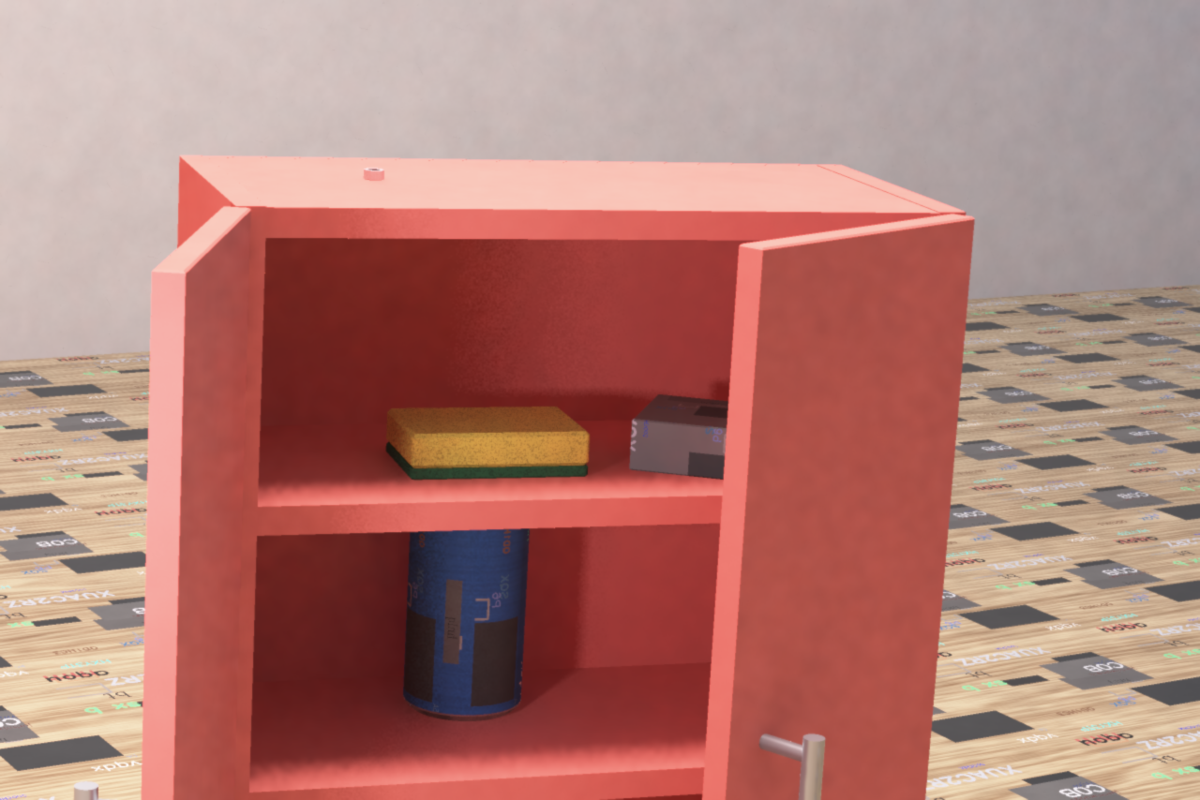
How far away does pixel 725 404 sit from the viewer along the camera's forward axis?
5.041 ft

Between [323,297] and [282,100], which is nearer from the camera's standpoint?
[323,297]

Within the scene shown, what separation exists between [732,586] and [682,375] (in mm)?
292

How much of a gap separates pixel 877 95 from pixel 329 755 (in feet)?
10.656

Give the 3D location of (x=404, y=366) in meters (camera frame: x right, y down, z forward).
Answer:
(-0.110, -0.019, 1.565)

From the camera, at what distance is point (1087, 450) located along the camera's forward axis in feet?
12.119

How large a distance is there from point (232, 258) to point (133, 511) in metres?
1.881

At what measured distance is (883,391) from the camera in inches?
55.41

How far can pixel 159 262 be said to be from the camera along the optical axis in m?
3.961

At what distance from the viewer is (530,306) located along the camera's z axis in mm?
1580

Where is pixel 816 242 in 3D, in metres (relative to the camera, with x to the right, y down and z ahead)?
(0.104, -0.076, 1.339)

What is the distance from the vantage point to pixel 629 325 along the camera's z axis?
1.600 m

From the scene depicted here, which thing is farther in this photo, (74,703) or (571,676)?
(74,703)

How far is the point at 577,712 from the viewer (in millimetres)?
1560

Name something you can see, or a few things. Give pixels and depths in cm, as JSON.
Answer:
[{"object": "nut", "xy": [374, 174], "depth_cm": 145.3}, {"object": "can", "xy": [465, 622], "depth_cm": 151.7}]

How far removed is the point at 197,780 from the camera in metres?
1.279

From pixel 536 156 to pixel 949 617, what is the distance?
5.124ft
